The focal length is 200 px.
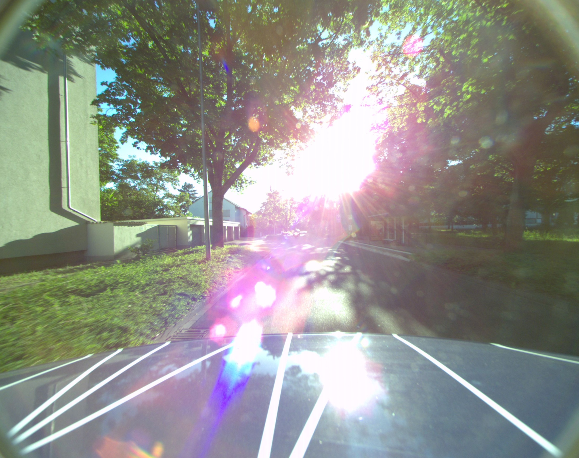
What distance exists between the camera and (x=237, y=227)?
29761 mm

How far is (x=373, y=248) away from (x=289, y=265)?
31.5 feet

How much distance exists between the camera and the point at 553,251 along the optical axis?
1012 cm

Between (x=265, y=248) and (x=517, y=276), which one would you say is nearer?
(x=517, y=276)

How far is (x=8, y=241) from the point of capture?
23.9 feet

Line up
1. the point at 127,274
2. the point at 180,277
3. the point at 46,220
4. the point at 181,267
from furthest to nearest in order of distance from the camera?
the point at 46,220 → the point at 181,267 → the point at 127,274 → the point at 180,277

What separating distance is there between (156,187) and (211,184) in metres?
16.3

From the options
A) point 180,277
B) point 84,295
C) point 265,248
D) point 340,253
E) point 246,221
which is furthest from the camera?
point 246,221

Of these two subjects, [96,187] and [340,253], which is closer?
[96,187]

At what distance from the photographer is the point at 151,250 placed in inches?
422

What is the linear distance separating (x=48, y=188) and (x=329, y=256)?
13.8 m

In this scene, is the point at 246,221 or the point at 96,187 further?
the point at 246,221

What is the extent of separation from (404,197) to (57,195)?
25.5 m

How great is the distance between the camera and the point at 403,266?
369 inches

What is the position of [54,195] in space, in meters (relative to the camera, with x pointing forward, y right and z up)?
(8.74, -10.15, 1.52)

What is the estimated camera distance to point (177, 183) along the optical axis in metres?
25.9

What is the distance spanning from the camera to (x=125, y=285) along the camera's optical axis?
4.07m

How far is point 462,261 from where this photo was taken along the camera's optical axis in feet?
24.5

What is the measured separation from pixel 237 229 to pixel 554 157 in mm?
28552

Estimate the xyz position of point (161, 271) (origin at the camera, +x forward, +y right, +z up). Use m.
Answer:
(5.20, -3.32, -1.03)

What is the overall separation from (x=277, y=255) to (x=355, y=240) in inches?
570

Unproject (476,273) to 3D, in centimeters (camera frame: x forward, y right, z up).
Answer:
(614, 562, -127)

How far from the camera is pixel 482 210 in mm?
14620
